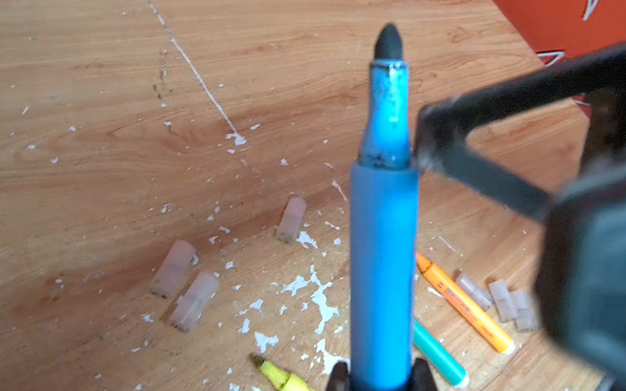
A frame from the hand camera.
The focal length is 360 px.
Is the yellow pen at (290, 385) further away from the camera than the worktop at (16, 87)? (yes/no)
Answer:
No.
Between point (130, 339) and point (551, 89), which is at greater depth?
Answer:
point (130, 339)
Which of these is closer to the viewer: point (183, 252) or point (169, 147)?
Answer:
point (183, 252)
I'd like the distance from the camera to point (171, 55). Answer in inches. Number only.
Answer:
14.5
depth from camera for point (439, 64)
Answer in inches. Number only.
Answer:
18.9
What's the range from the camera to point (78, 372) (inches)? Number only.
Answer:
9.7
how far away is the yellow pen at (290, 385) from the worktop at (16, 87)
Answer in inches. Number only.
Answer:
11.6
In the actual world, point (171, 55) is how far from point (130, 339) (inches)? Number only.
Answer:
9.4
